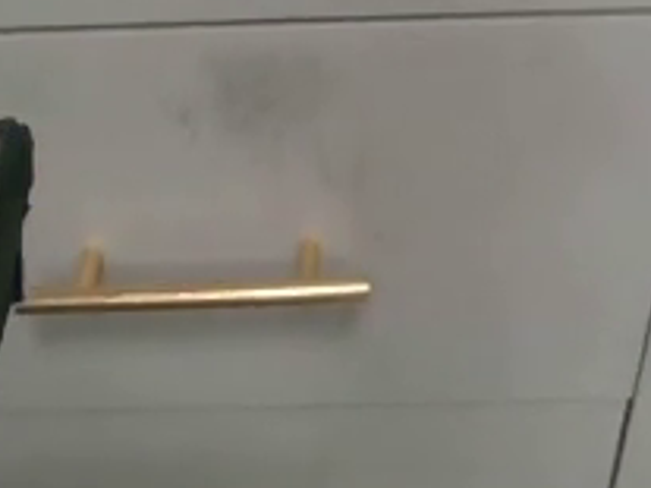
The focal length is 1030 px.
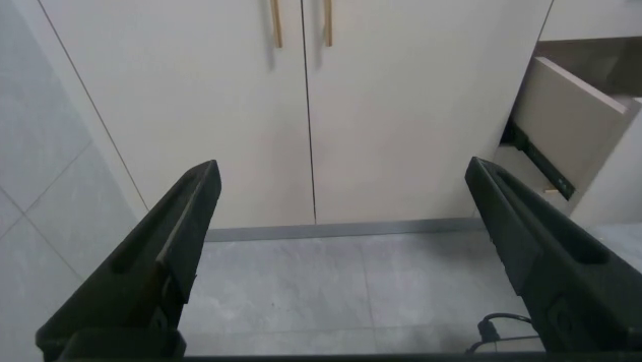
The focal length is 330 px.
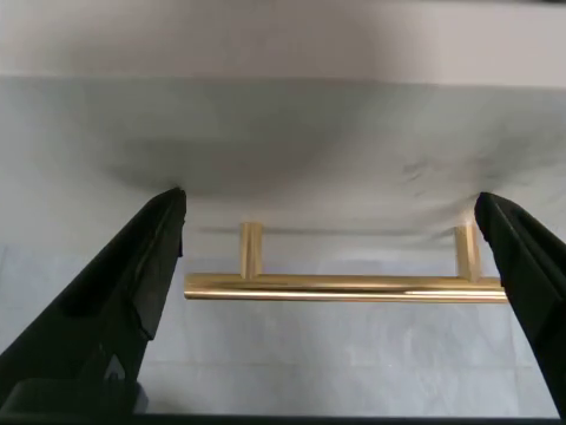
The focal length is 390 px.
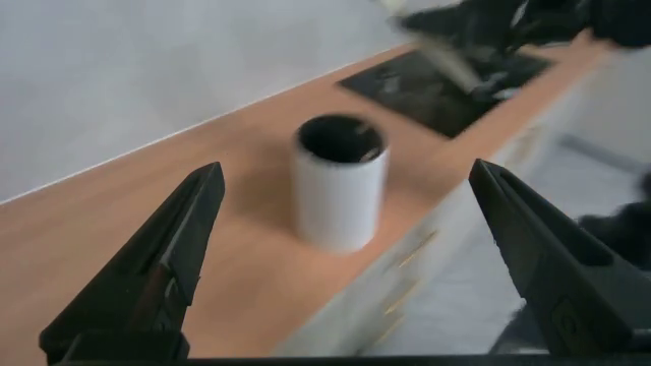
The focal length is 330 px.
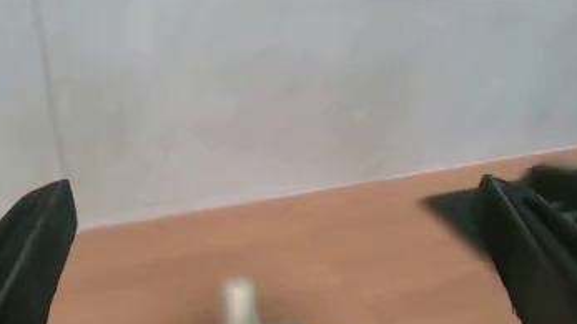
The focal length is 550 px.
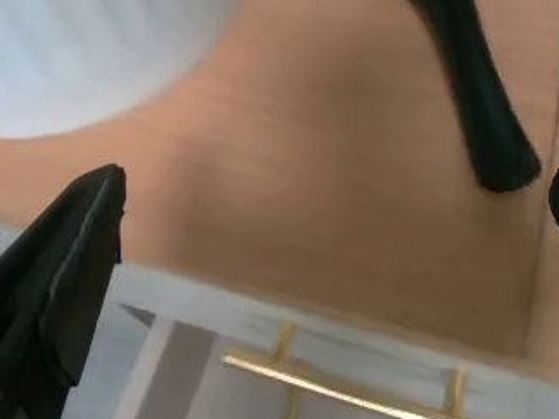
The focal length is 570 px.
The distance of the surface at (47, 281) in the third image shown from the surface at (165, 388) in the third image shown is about 26.7 cm.
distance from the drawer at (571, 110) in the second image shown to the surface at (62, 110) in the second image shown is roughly 88.3 cm
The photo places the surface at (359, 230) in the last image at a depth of 23.0 cm.
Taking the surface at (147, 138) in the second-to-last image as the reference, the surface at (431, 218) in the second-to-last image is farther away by 13.2 cm.
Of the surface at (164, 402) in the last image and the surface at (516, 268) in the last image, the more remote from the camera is the surface at (164, 402) in the last image.
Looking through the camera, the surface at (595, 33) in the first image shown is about 37.6 cm away.
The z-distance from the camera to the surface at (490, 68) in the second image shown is 61.9 cm.
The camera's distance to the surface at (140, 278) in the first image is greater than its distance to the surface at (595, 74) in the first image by 6.8 cm.
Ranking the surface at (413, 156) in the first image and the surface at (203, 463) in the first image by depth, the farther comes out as the surface at (203, 463) in the first image.
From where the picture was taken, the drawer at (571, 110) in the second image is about 53.4 cm away.
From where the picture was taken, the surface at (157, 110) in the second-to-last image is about 74.2 cm away.
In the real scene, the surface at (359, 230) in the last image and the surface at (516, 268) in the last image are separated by 6.3 cm, point to point.
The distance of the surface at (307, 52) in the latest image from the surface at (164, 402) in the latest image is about 35.3 cm.
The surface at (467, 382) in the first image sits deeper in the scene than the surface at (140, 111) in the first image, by 12.4 cm.
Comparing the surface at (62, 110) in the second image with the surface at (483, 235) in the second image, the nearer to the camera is the surface at (62, 110) in the second image.
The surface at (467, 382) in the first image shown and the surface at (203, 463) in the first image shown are 14.8 cm apart.
